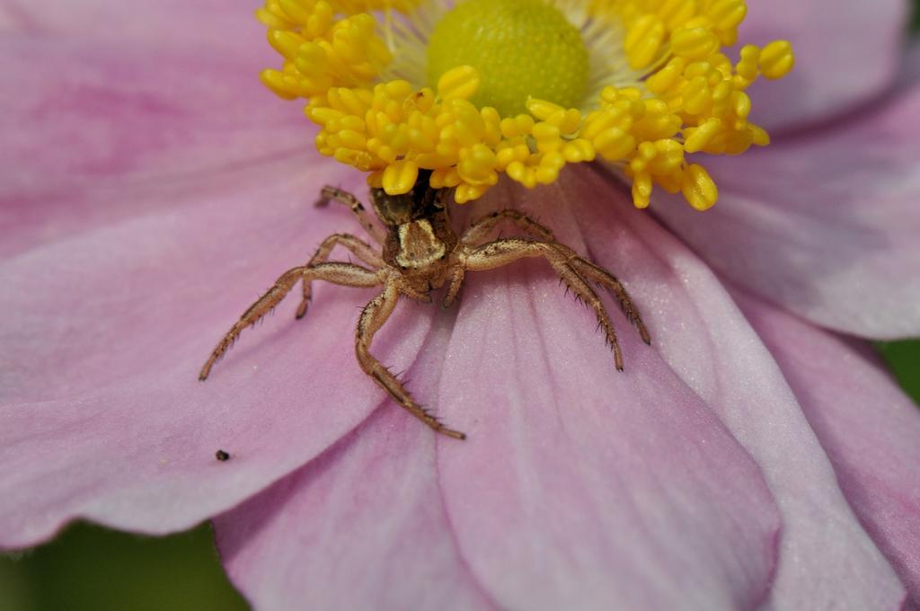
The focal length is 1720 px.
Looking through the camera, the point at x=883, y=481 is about 5.9 centimeters away.
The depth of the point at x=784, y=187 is 6.8 centimeters.
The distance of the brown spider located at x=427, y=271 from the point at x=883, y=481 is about 1.7 centimeters.
